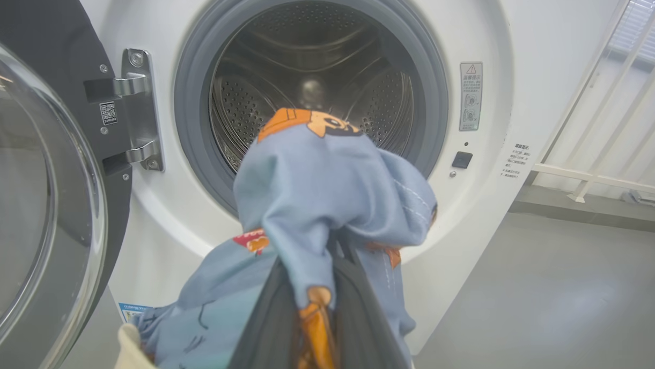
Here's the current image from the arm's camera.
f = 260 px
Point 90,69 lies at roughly 210 mm from the camera.
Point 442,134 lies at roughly 338 mm from the camera.
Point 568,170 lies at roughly 1315 mm from the camera.
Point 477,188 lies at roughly 370 mm from the camera.
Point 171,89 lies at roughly 286 mm from the camera.
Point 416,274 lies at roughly 439 mm from the camera.
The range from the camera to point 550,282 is 890 mm.
